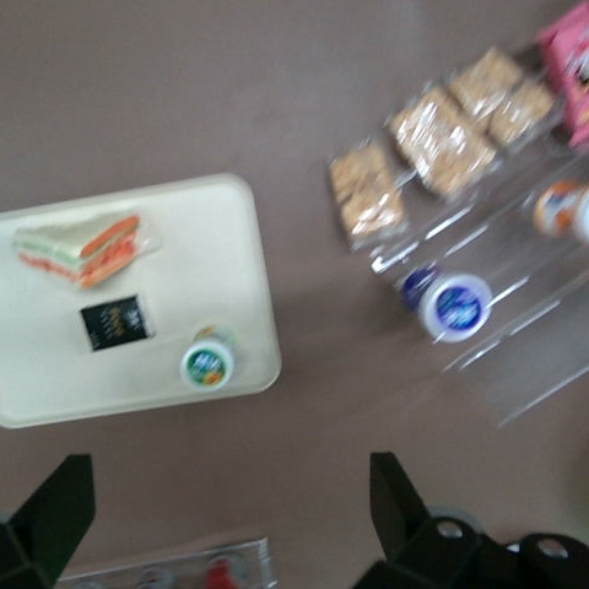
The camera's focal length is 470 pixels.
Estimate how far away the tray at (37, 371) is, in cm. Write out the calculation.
Real span ≈ 27.0 cm
Edge pixels: (91, 198), (127, 410)
Span in pixels = √((127 - 91)² + (410 - 198)²) = 215 px
Depth = focal length × real span / span in pixels = 470 × 27.0 / 215 = 59.0 cm
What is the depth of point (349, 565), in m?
0.66
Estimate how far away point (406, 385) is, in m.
0.60
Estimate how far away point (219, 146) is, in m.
0.55
